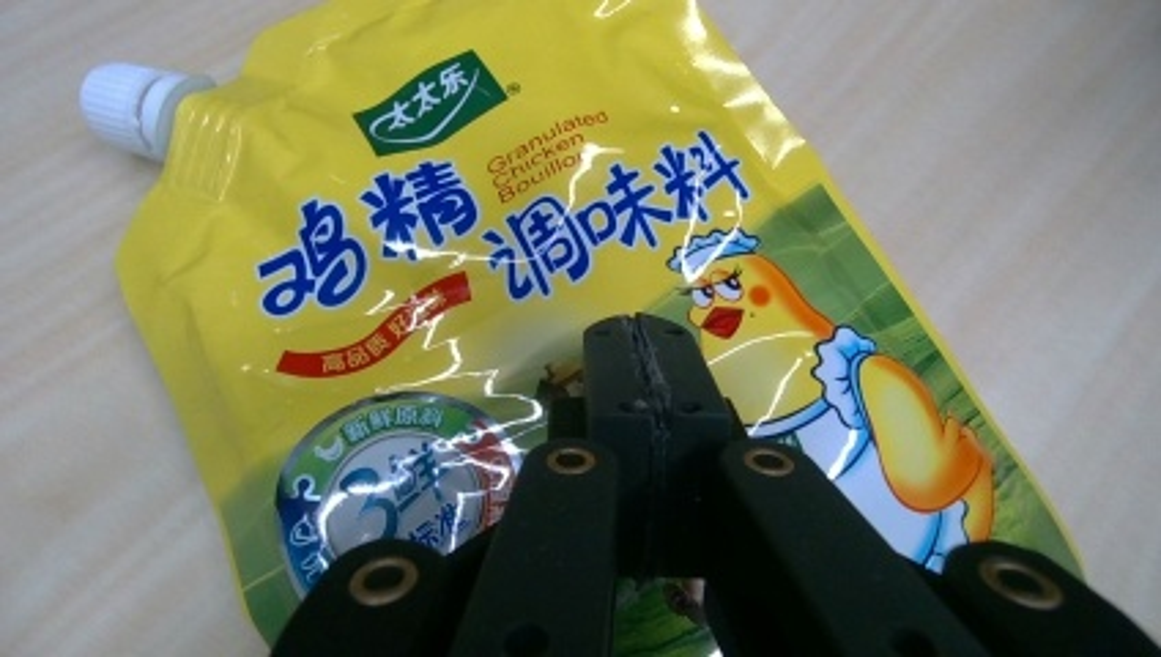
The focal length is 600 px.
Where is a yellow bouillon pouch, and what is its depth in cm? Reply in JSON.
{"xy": [549, 299], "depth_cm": 11.3}
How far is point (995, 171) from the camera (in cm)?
15.7
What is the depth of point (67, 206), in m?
0.144
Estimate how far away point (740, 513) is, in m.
0.064
